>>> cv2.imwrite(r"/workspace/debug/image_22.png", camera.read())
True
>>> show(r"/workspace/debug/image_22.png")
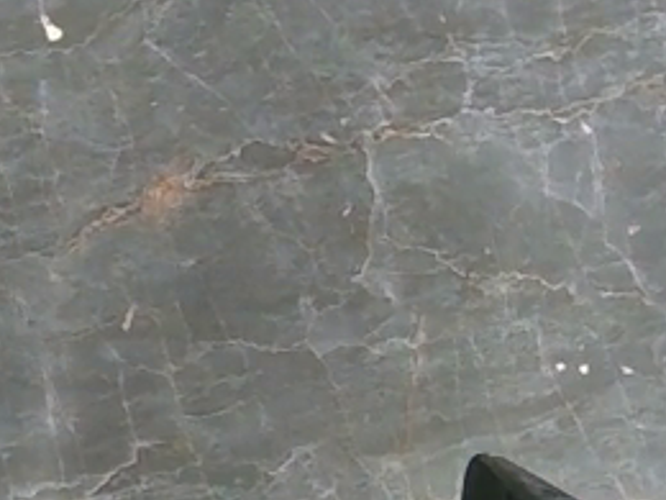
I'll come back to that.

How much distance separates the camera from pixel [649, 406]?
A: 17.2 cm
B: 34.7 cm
B
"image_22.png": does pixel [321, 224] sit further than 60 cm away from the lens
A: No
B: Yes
A
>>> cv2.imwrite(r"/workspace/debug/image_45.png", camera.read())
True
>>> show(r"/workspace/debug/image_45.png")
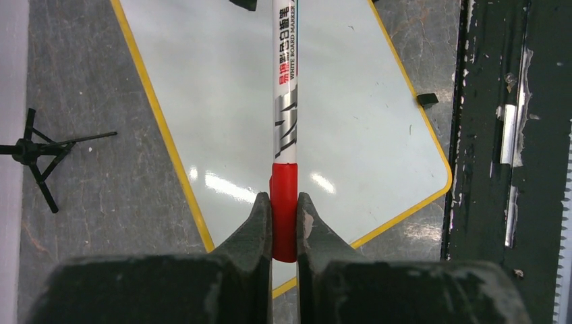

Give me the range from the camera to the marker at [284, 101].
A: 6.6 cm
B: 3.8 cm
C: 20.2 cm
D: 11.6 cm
D
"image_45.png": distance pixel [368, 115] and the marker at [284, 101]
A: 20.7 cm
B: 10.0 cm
A
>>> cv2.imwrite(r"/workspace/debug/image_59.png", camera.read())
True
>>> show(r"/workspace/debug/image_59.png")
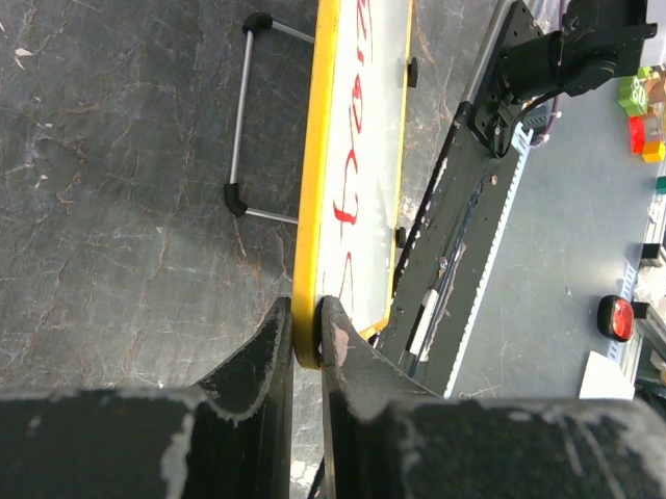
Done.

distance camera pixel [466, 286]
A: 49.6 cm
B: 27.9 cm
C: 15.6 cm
A
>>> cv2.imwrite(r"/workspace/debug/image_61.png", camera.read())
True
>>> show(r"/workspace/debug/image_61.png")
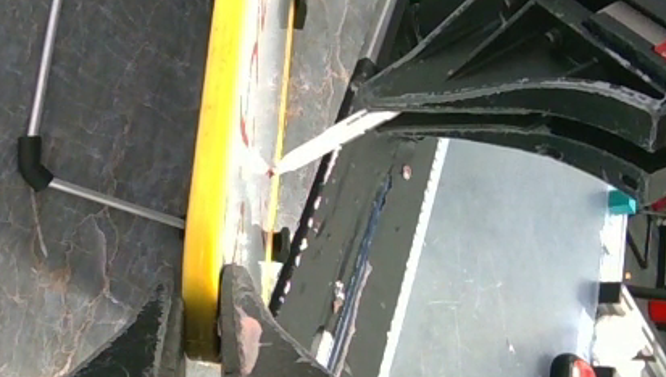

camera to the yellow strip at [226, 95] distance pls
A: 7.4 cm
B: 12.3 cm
B
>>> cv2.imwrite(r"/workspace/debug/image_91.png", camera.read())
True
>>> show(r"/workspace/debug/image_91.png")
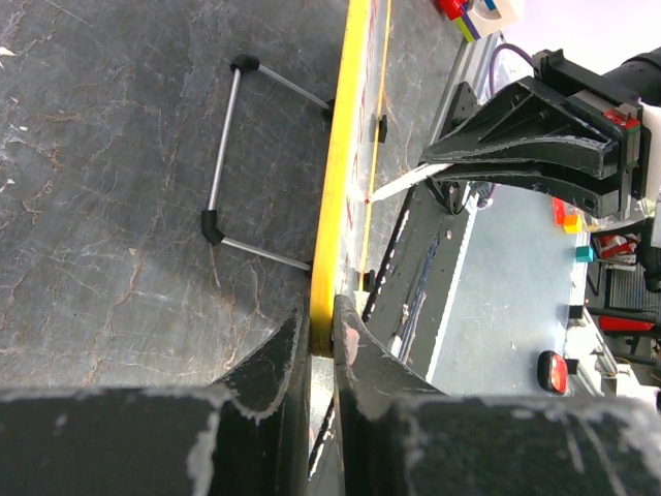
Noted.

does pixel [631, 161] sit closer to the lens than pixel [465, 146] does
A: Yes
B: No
A
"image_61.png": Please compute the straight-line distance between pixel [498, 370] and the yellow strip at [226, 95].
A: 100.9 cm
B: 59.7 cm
B
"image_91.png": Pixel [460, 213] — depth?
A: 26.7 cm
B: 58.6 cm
B
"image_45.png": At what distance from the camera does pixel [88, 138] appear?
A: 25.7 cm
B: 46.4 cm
B
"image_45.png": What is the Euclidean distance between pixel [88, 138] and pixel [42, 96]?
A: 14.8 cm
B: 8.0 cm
A
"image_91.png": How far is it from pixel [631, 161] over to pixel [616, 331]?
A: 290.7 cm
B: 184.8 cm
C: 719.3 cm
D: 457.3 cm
D
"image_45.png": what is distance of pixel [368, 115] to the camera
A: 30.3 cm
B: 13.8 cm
A
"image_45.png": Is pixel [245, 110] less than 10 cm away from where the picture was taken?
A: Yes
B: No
B
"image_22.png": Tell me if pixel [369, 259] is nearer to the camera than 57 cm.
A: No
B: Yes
B
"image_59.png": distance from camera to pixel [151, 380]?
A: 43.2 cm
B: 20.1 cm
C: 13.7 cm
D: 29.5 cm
D
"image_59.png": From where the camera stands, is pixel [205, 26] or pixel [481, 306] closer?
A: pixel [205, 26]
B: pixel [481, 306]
A
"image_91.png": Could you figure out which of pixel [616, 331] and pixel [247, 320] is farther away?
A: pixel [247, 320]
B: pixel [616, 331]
B
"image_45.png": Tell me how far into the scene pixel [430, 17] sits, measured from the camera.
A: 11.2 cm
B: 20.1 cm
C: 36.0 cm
C
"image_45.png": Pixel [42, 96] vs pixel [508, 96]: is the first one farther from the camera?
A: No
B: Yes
B
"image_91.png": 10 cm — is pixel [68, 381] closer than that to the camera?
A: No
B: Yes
A
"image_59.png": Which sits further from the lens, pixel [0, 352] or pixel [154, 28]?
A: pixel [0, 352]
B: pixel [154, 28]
B
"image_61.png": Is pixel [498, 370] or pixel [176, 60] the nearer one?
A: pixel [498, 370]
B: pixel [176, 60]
B
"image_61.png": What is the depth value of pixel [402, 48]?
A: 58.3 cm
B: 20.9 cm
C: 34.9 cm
A
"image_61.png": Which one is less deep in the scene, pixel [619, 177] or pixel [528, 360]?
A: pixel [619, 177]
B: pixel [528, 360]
A
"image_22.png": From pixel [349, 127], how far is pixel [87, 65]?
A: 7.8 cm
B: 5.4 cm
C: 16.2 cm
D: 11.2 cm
A
